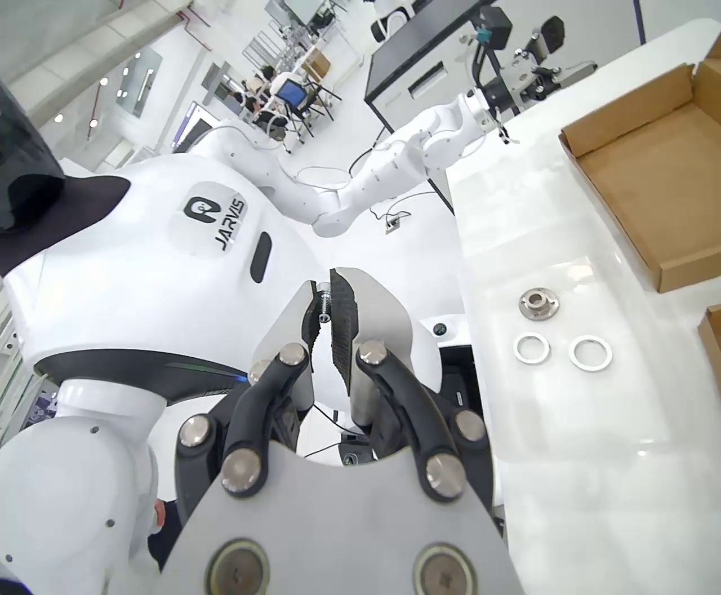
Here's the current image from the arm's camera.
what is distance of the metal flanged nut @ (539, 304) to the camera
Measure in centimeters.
40.4 centimeters
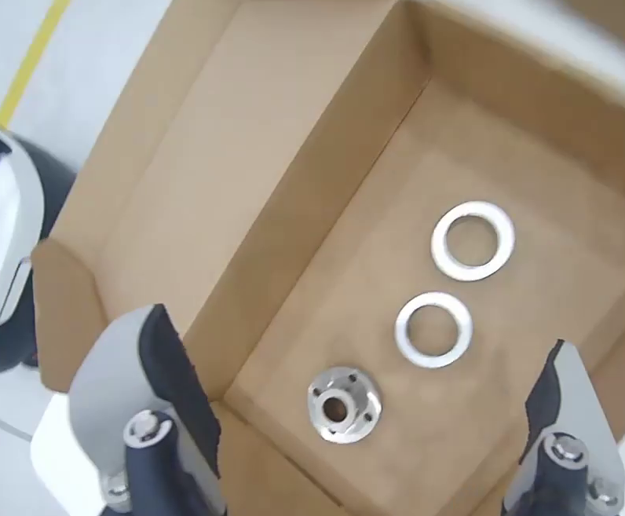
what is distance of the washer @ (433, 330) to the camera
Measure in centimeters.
24.7 centimeters
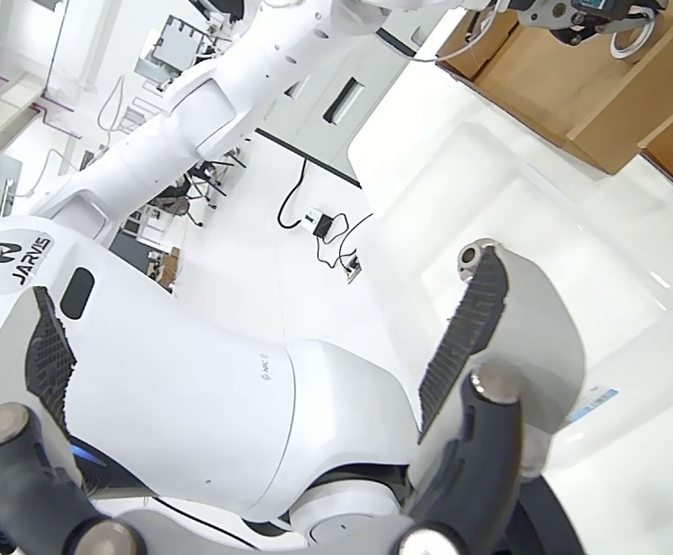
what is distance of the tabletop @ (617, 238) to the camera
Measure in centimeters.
39.7 centimeters
